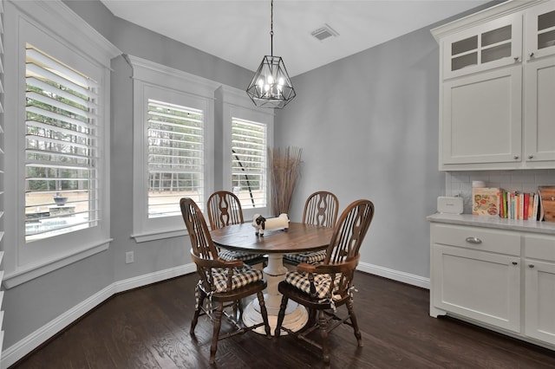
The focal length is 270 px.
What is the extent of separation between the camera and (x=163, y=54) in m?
3.15

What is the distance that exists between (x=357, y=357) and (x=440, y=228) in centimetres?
128

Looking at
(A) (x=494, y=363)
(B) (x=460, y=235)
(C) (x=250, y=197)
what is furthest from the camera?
(C) (x=250, y=197)

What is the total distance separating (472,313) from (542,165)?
1.26 metres

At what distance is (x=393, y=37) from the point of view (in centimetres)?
315

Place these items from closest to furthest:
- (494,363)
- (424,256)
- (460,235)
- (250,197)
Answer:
(494,363), (460,235), (424,256), (250,197)

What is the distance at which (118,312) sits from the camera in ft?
7.97

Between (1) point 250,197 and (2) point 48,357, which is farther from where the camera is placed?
(1) point 250,197

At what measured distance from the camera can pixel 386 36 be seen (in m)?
3.14

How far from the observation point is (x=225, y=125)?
3775 millimetres

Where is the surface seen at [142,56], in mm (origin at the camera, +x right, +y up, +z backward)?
(-1491, 1415, -2982)

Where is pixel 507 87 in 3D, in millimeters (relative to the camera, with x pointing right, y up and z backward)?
(1846, 775, -2162)

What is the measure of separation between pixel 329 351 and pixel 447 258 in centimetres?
128

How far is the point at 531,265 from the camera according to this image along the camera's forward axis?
75.2 inches

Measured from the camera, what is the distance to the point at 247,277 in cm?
195

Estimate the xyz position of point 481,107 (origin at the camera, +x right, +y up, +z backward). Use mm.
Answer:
(1731, 650, -2285)

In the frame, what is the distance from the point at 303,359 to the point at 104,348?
1410 millimetres

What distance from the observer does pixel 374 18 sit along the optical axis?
110 inches

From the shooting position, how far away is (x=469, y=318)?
2178 millimetres

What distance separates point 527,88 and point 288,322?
259 centimetres

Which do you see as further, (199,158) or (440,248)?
(199,158)

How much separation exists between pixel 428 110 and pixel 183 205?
2.70 metres

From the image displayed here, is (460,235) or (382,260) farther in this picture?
(382,260)
